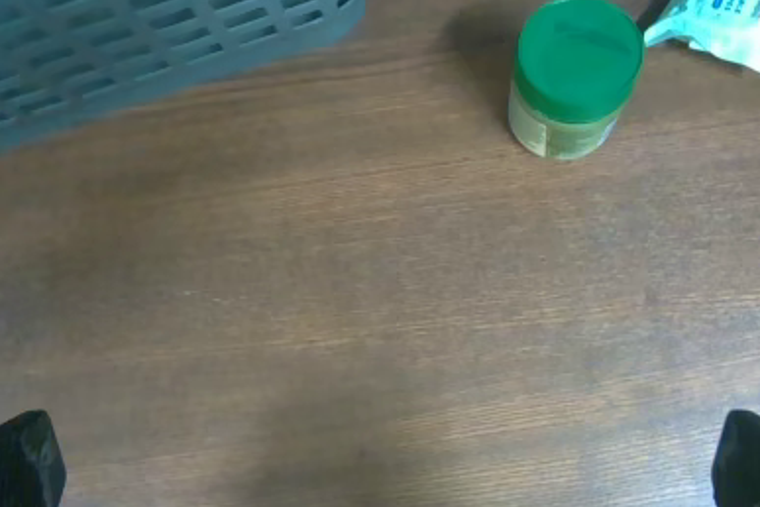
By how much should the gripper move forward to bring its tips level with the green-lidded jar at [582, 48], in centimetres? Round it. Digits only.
27
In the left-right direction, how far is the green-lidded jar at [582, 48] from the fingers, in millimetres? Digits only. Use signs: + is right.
100
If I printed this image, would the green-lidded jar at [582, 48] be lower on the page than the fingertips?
no
